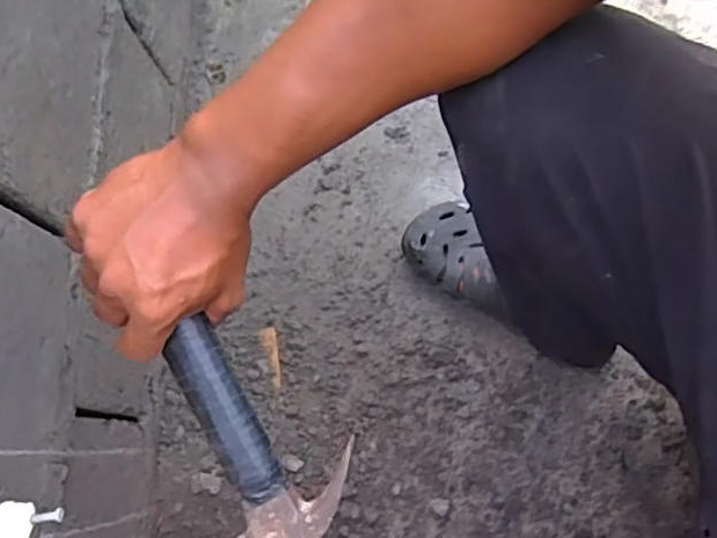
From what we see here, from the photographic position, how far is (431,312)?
0.84m

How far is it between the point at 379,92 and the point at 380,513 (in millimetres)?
561

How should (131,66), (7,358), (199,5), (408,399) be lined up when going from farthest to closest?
(199,5) → (408,399) → (131,66) → (7,358)

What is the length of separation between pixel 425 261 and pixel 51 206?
41.4 centimetres

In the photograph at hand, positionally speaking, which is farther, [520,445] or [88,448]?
[520,445]

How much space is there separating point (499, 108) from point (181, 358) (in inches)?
9.55

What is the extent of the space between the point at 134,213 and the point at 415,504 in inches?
21.01

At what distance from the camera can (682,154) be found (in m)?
0.37

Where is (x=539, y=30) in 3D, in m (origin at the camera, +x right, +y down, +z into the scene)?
(0.095, -0.125, 0.352)

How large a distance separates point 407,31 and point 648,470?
0.66 meters

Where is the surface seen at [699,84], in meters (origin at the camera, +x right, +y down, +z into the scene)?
(0.197, -0.107, 0.383)

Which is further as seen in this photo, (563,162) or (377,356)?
(377,356)

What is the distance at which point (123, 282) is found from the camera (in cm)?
38.5

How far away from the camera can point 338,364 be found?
32.50 inches

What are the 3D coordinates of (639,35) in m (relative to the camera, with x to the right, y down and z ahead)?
(0.163, -0.135, 0.384)

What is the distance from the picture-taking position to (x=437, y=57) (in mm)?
348

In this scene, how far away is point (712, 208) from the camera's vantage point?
38.3cm

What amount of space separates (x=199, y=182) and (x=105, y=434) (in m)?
0.36

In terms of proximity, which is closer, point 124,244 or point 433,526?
point 124,244

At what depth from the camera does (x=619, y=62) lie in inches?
14.60

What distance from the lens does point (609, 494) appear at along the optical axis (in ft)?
2.58

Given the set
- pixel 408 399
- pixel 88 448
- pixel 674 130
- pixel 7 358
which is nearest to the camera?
pixel 674 130

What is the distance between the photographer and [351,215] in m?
0.88
